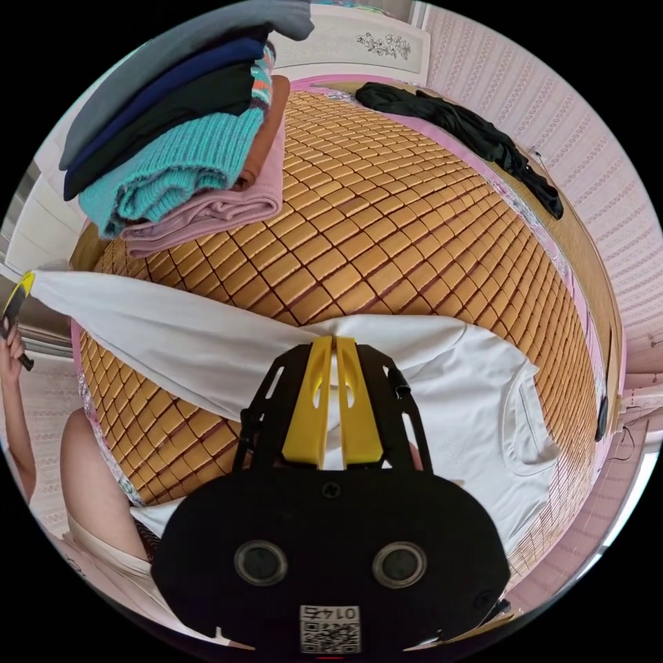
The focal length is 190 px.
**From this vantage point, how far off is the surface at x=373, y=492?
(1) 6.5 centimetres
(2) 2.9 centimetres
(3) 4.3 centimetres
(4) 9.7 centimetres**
3

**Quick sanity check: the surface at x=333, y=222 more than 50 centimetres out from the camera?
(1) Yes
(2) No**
2

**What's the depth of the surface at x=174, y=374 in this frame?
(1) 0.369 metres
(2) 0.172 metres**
2

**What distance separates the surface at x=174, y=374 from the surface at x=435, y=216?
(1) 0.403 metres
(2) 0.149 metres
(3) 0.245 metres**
1

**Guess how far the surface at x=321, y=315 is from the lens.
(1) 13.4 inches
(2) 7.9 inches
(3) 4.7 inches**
2

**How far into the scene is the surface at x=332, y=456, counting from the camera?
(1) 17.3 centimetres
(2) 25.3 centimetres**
1

